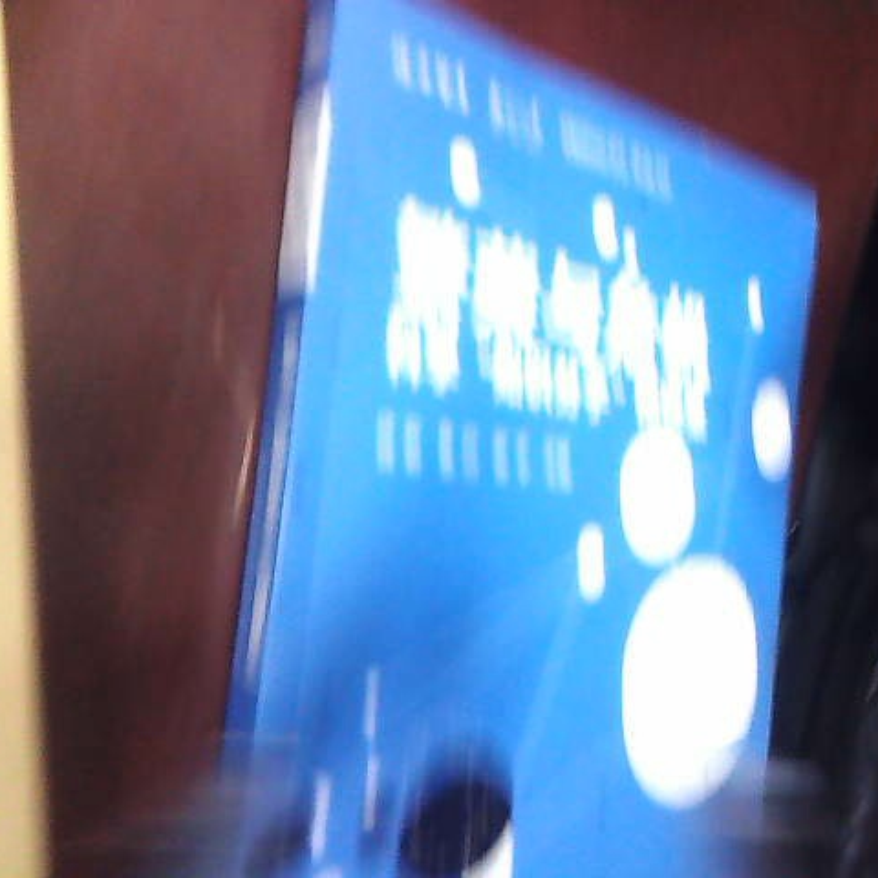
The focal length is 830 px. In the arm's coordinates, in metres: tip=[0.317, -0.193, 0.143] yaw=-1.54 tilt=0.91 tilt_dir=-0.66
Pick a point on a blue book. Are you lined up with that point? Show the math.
Blue book: at (507, 626)
Going straight down, the gripper lands at: (206, 673)
Gap right in the picture ≈ 0.062 m
Gap up in the picture ≈ 0.009 m
Picture right, in the arm's axes = (cos(yaw), sin(yaw)) = (cos(-1.54), sin(-1.54)) = (0.031, -1.000)
Picture up, in the arm's axes = (-sin(yaw), cos(yaw)) = (1.000, 0.031)
Move = gap right × picture right + gap up × picture up = 0.062 × (0.031, -1.000) + 0.009 × (1.000, 0.031) = (0.011, -0.062) m
New position = tip + move = (0.317, -0.193) + (0.011, -0.062) = (0.328, -0.255) m
Distance to move = √(0.011² + (-0.062)²) = 0.063 m
Lined up (within 0.02 m)? 0.063 ≥ 0.02, so no
